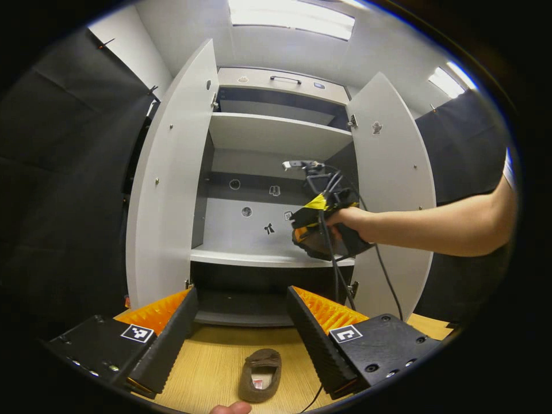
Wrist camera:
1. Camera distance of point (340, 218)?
0.355 m
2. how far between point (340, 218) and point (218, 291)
0.532 m
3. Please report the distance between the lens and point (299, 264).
0.451 m
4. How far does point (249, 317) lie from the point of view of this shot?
0.417 m
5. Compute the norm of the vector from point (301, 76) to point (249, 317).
1.018 m
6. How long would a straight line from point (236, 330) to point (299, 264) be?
0.351 m
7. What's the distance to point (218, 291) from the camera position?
0.597 m
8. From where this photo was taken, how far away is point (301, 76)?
0.601 m
